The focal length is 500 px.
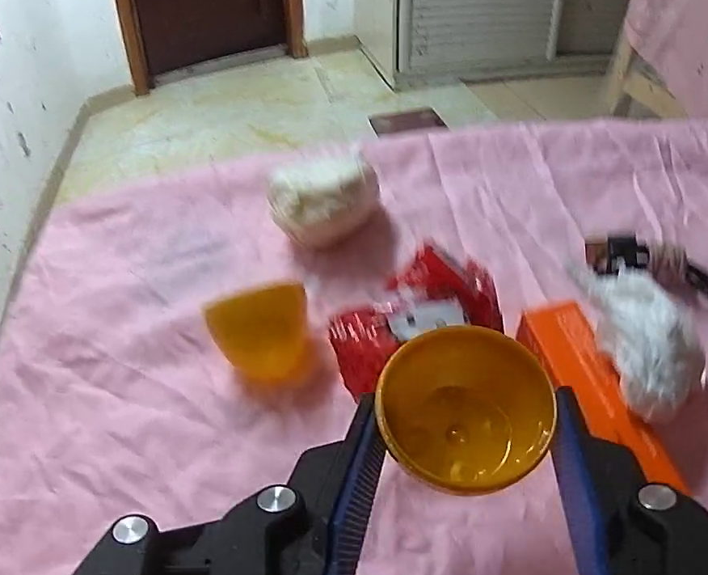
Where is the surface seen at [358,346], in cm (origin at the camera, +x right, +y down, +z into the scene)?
(0.1, 2.0, 17.1)

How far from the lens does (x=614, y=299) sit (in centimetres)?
14.7

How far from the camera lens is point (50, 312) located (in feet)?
0.753

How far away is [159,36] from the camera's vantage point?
7.010ft

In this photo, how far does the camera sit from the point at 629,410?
0.465 feet

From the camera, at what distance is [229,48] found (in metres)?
2.304

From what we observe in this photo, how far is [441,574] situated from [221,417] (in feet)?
0.325

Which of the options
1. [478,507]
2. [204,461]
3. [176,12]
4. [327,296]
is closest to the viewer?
[478,507]

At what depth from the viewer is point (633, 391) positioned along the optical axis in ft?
0.447

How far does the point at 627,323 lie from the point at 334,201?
0.133m

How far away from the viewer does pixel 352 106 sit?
193.3 centimetres

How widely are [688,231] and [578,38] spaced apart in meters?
2.290

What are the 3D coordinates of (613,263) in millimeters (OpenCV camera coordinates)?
(122, -12, 211)

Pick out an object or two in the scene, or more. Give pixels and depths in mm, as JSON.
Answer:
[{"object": "red snack wrapper", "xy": [431, 303], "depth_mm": 176}, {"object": "cream paper ball", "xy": [323, 200], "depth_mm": 219}, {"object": "yellow plastic half-shell", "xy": [467, 408], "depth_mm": 114}, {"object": "crumpled white tissue", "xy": [649, 344], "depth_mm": 135}, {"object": "orange box", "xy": [592, 387], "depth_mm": 150}]

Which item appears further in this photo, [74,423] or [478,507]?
[74,423]

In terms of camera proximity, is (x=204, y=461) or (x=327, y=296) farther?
(x=327, y=296)

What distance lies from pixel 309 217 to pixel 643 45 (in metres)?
1.686

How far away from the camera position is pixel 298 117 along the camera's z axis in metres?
1.906
